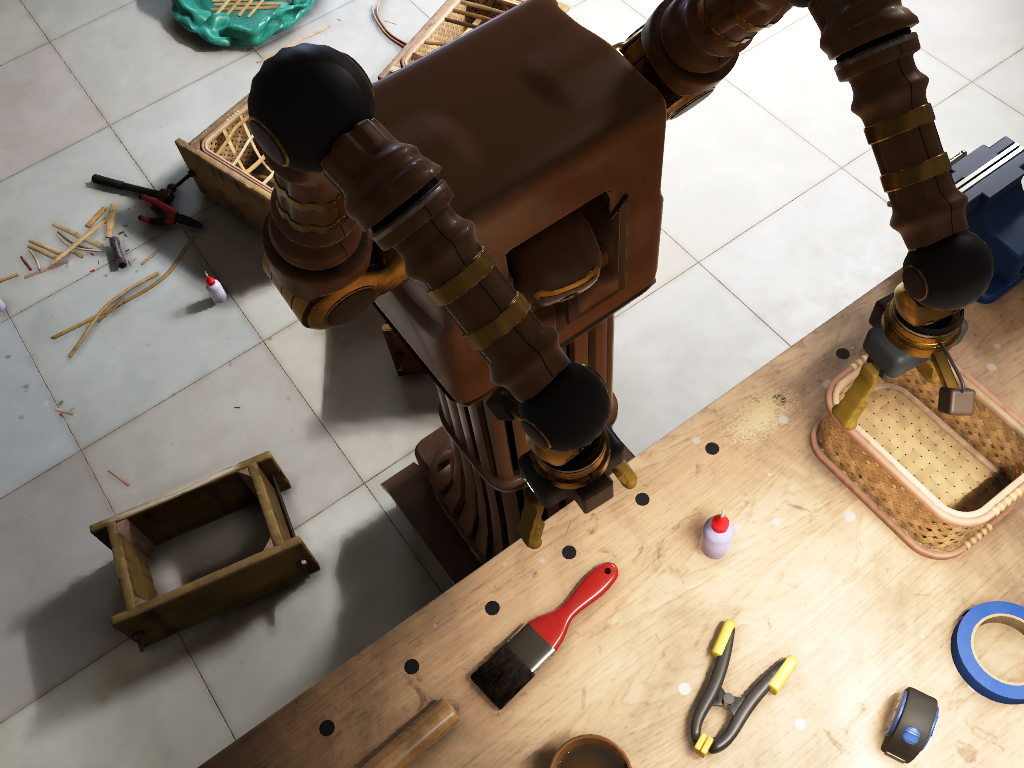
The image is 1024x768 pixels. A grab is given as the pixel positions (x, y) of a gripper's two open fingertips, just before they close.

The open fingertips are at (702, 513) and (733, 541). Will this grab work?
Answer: Yes

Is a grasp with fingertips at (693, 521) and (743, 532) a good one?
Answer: Yes

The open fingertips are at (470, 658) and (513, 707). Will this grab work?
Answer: No

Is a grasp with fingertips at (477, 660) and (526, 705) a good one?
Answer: No

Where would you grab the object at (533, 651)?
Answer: [[520, 615], [568, 660]]

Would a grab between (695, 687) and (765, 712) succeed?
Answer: Yes

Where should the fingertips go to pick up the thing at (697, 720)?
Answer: [[698, 677], [762, 717]]

